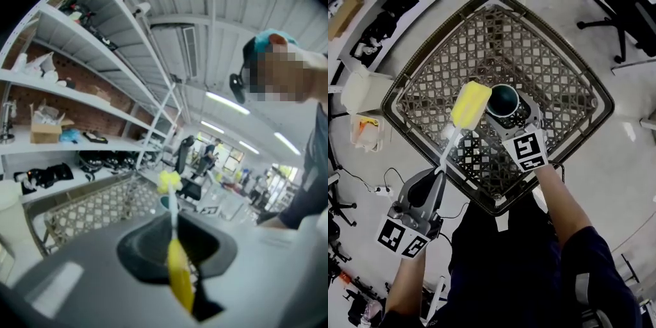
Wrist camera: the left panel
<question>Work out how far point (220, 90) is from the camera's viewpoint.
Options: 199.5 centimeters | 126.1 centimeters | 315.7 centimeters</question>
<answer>199.5 centimeters</answer>
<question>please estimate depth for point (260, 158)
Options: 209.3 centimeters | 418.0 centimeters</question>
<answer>418.0 centimeters</answer>
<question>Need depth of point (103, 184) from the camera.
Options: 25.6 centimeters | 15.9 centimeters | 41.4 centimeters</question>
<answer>41.4 centimeters</answer>
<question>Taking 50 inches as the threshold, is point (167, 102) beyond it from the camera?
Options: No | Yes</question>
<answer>Yes</answer>
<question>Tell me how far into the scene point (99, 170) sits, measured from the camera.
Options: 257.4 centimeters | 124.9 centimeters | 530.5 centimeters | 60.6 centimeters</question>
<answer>124.9 centimeters</answer>
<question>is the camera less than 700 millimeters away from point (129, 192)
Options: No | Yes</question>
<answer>Yes</answer>
